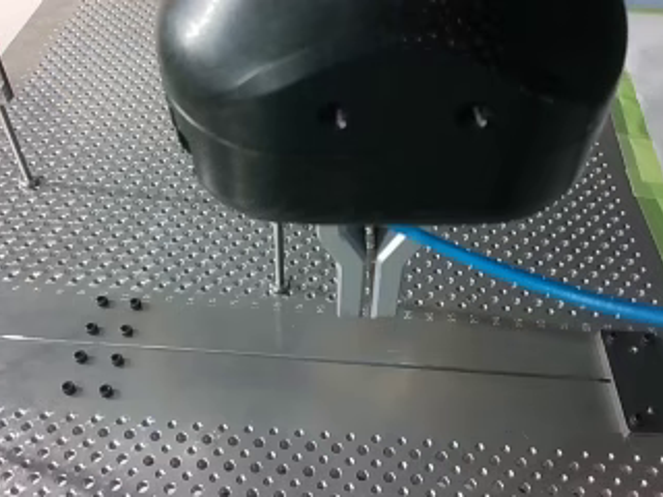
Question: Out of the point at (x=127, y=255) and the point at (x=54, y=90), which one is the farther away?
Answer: The point at (x=54, y=90)

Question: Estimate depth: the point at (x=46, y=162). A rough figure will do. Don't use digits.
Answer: Seventy centimetres

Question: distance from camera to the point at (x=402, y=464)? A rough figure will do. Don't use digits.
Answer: Forty-eight centimetres

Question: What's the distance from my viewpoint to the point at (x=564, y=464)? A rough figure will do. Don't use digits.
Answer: Forty-eight centimetres

